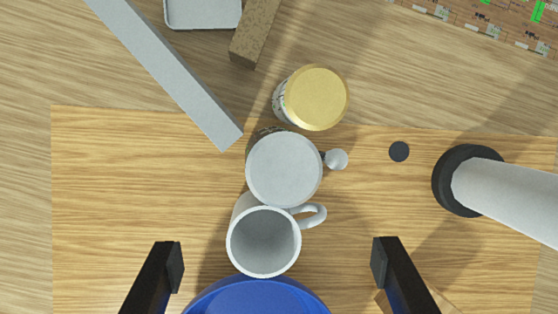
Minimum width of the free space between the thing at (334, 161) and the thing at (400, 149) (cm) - 5.5 cm
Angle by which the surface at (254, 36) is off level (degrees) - 0 degrees
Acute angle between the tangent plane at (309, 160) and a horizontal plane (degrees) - 0 degrees
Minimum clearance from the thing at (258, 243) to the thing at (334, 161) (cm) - 4.4 cm
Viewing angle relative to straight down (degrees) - 9 degrees
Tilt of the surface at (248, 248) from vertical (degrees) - 2 degrees
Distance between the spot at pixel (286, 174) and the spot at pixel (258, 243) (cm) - 14.2 cm
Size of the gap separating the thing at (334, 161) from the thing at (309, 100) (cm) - 3.3 cm
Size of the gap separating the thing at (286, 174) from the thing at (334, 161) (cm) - 1.3 cm
